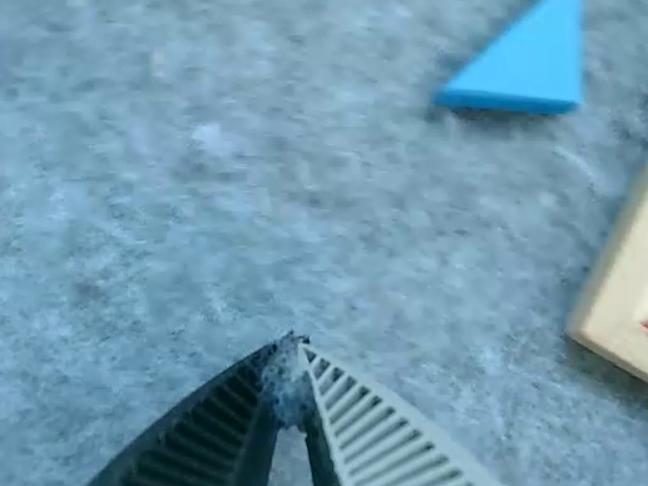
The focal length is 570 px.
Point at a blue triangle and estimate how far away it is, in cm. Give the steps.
Location: (528, 58)
Edge pixels: (501, 32), (569, 109)
Apparent size = √((569 - 501)² + (109 - 32)²) = 103 px
Physical size ≈ 2.4 cm
Depth = focal length · physical size / apparent size = 570 · 2.4 / 103 = 13.3 cm
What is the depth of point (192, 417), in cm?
9.9
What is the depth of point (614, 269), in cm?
12.9
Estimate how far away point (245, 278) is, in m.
0.131
